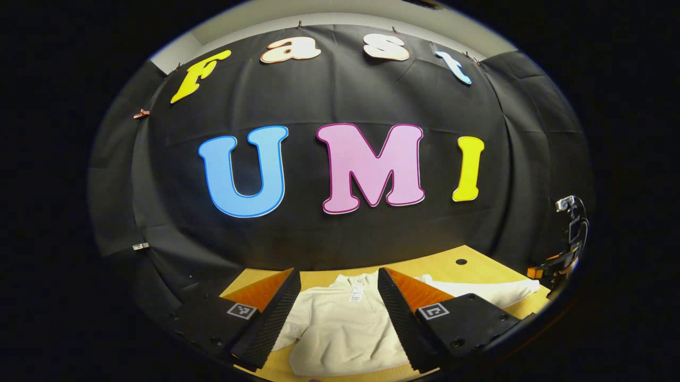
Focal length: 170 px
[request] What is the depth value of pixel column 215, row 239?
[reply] 54.2cm
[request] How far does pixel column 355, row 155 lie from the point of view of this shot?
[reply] 50.6cm
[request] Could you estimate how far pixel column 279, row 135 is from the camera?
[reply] 47.6cm
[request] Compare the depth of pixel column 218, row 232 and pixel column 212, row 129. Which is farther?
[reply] pixel column 218, row 232
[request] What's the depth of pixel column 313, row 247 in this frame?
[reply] 59.1cm
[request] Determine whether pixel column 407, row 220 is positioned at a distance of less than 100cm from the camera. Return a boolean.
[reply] true
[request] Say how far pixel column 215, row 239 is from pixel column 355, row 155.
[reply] 65.6cm
